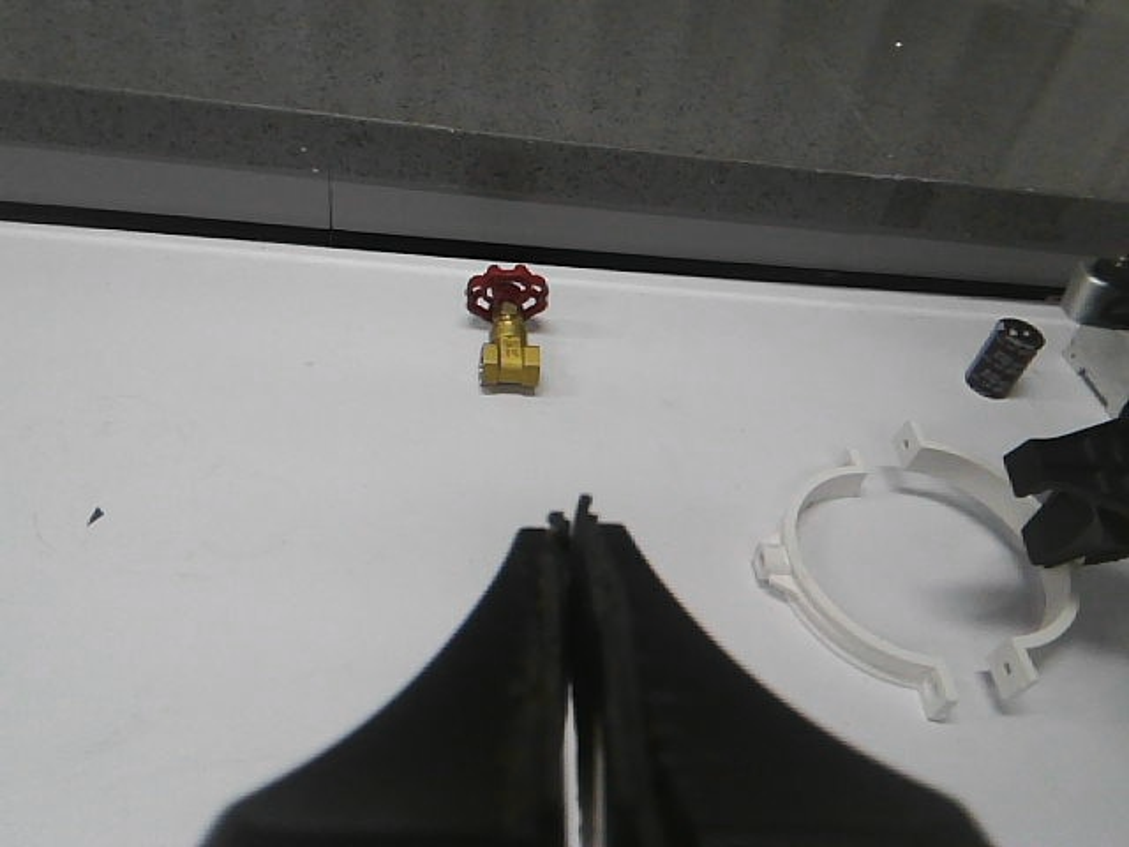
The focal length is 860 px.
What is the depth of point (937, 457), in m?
0.487
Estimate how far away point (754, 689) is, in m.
0.080
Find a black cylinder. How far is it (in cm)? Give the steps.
Position in the image: (1013, 343)
Edge pixels: (980, 392), (1026, 323)
Span in the image = √((1026 − 980)² + (392 − 323)²) = 83 px
True span ≈ 5.3 cm
Distance from the camera = focal length × true span / span in the image = 860 × 5.3 / 83 = 54.9 cm
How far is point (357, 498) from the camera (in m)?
0.437
